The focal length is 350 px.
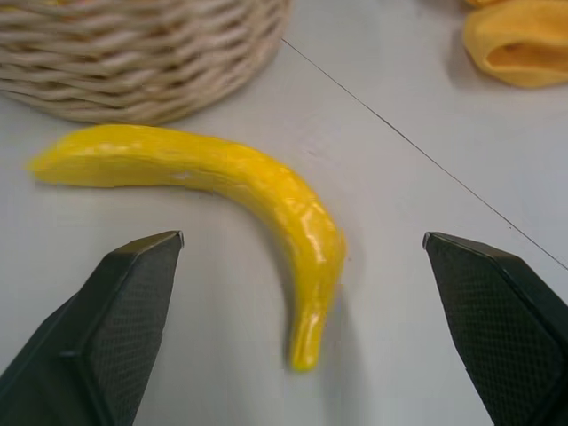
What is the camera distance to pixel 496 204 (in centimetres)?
19.9

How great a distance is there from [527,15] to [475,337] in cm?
24.5

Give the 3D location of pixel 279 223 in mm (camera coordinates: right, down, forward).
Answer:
(0, 5, 152)

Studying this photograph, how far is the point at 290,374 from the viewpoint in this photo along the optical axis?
0.142 meters

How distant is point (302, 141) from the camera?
8.12 inches

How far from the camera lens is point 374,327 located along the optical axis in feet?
0.503

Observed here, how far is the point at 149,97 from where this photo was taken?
0.166 m

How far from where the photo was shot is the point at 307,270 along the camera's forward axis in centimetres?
14.6

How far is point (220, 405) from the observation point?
13.3 centimetres

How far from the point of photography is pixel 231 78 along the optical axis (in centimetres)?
18.1

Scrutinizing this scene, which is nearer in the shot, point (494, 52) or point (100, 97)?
point (100, 97)

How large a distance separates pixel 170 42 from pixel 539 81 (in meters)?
0.243

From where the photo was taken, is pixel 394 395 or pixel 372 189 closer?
pixel 394 395

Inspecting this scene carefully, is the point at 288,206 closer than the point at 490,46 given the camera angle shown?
Yes

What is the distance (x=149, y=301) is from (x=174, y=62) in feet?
0.390

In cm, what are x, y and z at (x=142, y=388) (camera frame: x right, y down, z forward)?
(-2.9, 3.7, 7.3)

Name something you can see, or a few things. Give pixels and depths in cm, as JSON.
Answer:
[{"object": "banana", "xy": [239, 173], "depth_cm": 15.5}]

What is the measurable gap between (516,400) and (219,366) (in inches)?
4.15
